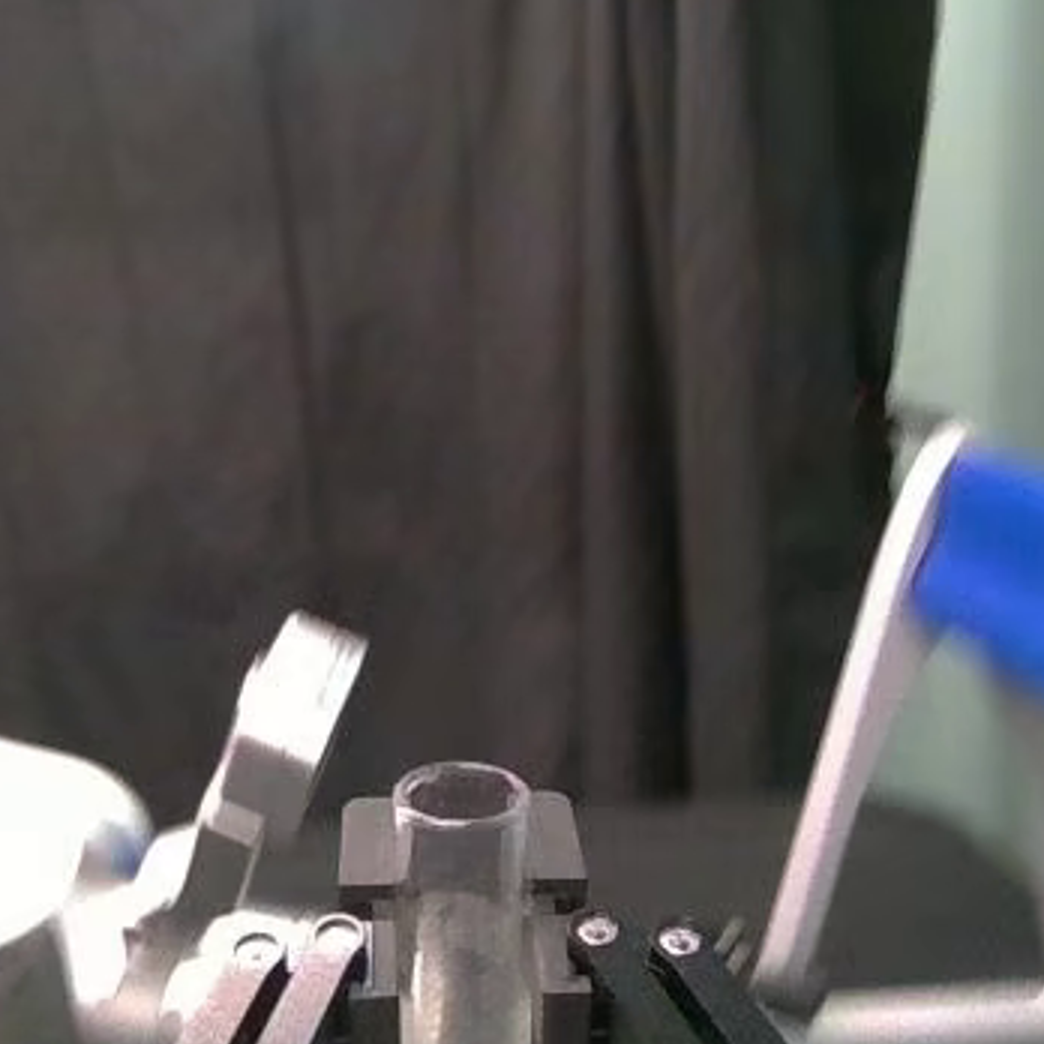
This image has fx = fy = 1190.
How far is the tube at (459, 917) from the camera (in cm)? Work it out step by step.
True size ≈ 1.6 cm
Endpoints: (396, 920), (522, 916)
Size in pixels = √((522 - 396)² + (920 - 916)²) = 126 px
Distance = focal length × true size / size in pixels = 1190 × 1.6 / 126 = 15.1 cm
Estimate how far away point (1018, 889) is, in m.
0.63
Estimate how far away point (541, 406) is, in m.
1.10
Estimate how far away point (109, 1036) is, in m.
0.37
